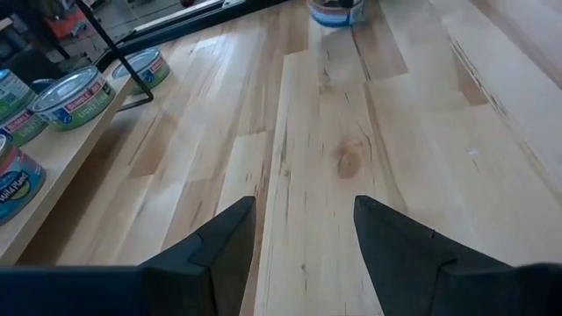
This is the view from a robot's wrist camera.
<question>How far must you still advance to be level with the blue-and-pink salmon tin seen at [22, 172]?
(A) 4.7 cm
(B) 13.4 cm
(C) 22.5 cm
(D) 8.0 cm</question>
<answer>(B) 13.4 cm</answer>
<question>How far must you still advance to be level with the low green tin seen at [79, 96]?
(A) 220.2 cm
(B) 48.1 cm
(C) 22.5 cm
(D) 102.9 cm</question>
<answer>(C) 22.5 cm</answer>
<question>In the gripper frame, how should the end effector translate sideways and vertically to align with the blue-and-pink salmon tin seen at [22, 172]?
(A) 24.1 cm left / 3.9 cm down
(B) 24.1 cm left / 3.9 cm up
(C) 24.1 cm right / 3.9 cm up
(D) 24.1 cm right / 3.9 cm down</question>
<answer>(A) 24.1 cm left / 3.9 cm down</answer>
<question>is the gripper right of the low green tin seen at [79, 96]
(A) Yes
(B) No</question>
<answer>(A) Yes</answer>
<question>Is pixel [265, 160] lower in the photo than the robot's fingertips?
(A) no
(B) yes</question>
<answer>(A) no</answer>
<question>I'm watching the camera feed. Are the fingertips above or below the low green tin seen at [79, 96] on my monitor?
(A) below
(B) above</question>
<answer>(A) below</answer>
